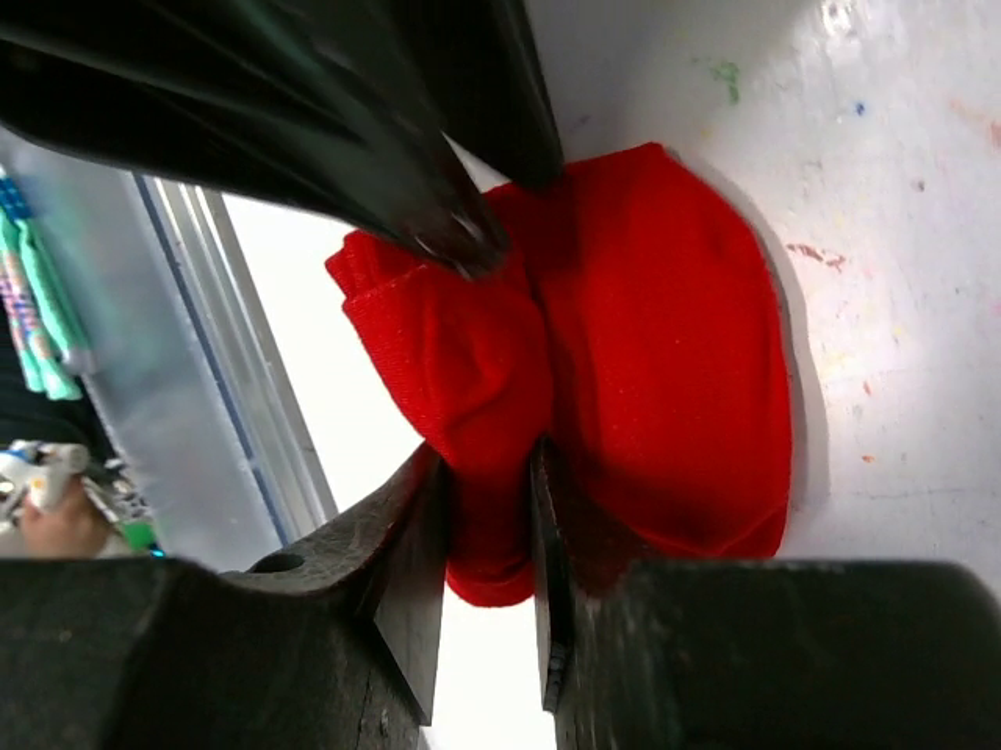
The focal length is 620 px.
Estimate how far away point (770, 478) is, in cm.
10.9
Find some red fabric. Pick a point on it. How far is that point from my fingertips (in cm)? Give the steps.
Where the fingertips would meet: at (490, 448), depth ≈ 14.9 cm
Red fabric: at (623, 336), depth ≈ 11.9 cm
Ahead = object depth - fingertip depth = 11.9 - 14.9 = -3.0 cm
Right of the fingertips ≈ 2.7 cm
Down from the fingertips ≈ -2.5 cm
Distance = sqrt(ahead^2 + right^2 + down^2) = sqrt((-3.0)^2 + 2.7^2 + (-2.5)^2) = 4.7 cm
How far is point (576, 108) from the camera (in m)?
0.12
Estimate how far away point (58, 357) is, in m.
0.55
